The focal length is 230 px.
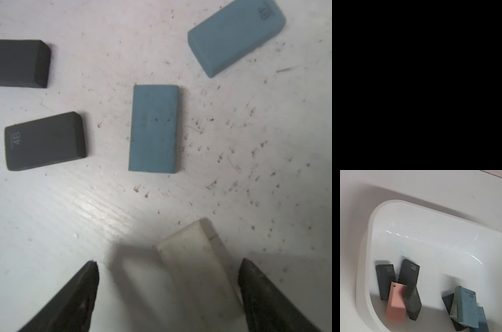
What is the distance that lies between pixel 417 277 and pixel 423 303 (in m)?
0.035

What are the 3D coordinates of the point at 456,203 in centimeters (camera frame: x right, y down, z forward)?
(5.9, -8.5, 47.0)

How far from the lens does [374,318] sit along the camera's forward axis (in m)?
0.238

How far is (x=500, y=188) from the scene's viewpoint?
1.844 ft

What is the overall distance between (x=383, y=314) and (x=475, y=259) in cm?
19.2

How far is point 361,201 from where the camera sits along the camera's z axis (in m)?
0.352

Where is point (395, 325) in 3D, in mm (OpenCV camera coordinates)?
(-36, 91, 318)

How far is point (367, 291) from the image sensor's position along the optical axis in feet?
0.796

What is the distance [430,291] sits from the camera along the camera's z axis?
368 mm

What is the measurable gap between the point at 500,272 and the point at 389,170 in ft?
0.771

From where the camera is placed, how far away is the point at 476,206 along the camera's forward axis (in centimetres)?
49.8

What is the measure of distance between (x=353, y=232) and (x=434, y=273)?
138 mm

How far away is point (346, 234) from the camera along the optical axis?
0.319 meters

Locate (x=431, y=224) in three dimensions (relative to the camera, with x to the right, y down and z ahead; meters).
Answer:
(0.012, -0.037, 0.357)

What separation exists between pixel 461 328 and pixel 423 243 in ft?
0.398

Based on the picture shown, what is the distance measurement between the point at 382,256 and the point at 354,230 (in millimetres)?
55

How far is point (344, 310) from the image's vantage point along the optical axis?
285mm

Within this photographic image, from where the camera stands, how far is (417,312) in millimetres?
329
